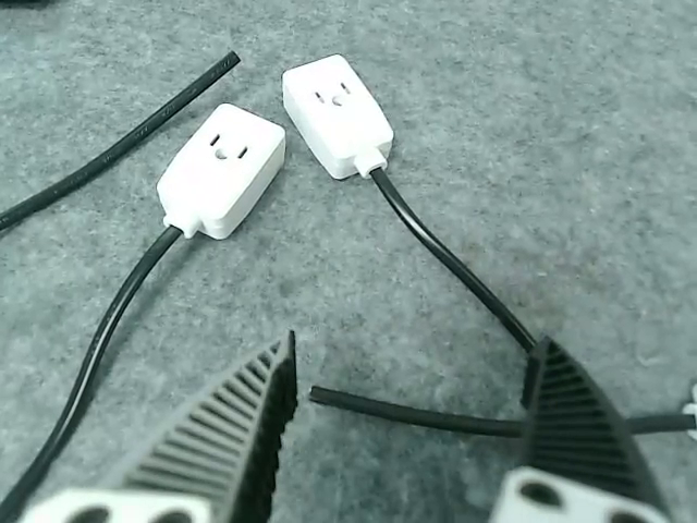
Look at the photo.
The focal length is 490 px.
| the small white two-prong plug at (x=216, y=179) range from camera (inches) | 6.8 |
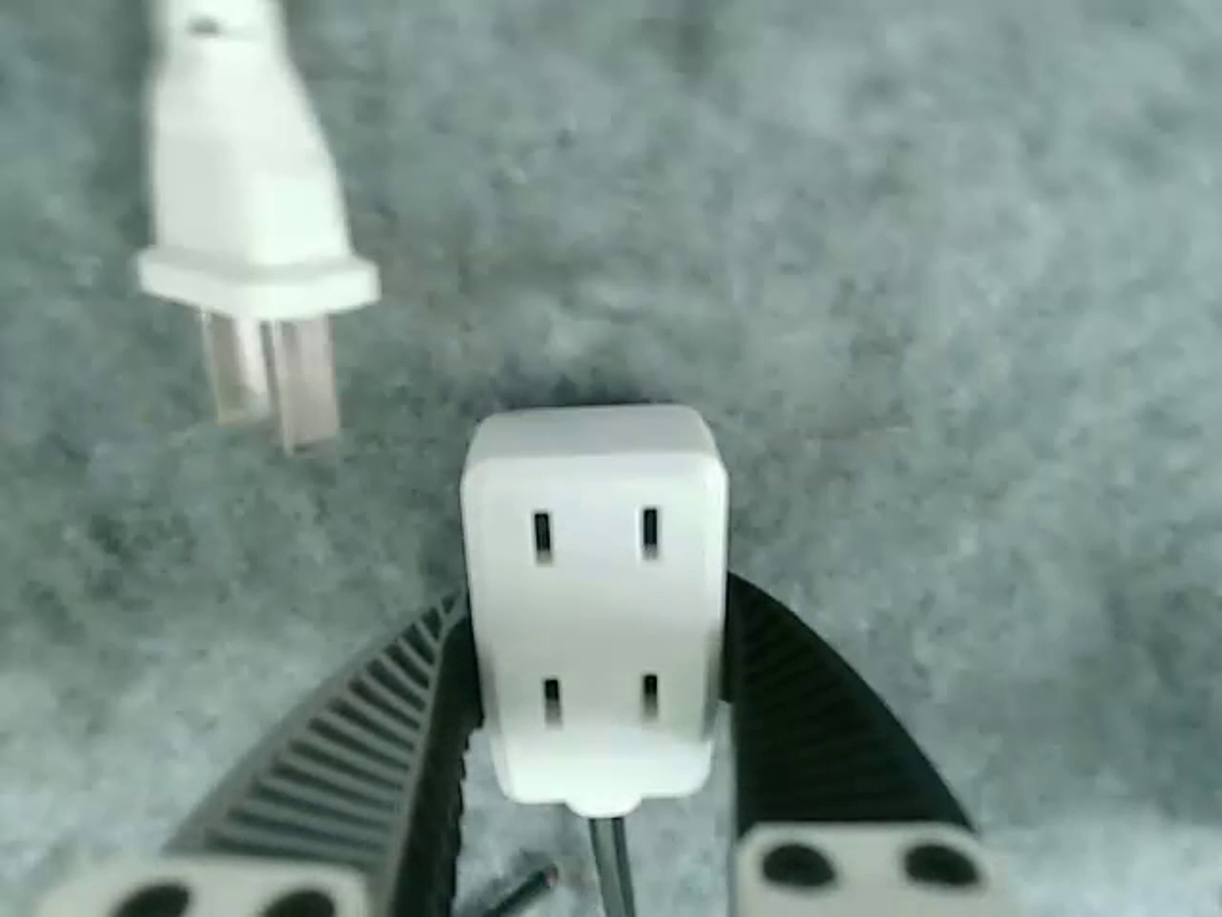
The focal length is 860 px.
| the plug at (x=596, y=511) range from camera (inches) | 3.9 |
